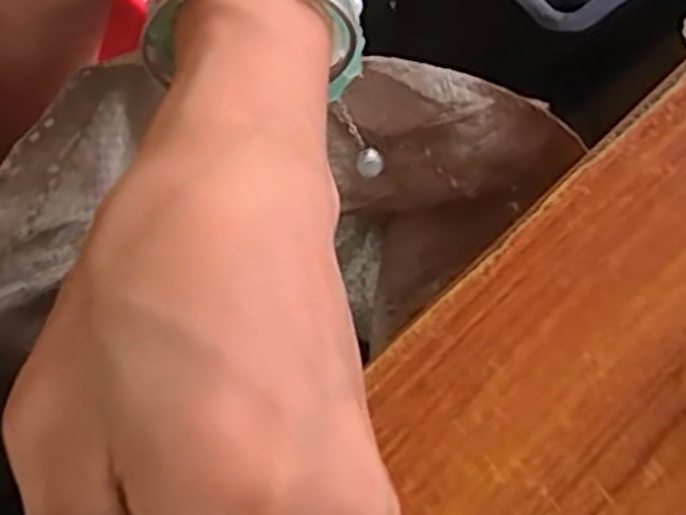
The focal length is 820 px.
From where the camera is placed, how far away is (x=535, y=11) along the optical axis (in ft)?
1.95

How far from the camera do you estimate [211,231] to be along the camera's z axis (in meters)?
0.14

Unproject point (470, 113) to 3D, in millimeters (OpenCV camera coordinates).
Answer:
(45, -53, 299)

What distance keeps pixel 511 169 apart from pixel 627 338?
102 mm

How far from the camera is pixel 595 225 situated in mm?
244

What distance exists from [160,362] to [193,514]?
2.3 centimetres

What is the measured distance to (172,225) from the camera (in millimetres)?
143

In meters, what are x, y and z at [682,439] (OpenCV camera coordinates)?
(0.087, 0.046, 0.230)

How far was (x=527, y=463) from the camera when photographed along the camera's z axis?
0.740ft

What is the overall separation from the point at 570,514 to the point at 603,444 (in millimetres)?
20

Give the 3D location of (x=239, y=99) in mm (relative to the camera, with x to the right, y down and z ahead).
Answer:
(-22, -34, 169)

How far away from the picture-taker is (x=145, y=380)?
0.12m

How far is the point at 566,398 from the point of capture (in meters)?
0.23

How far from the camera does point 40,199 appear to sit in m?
0.24

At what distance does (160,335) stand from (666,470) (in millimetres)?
156

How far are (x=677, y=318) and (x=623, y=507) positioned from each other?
53 mm

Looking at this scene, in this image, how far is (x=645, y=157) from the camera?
251 millimetres
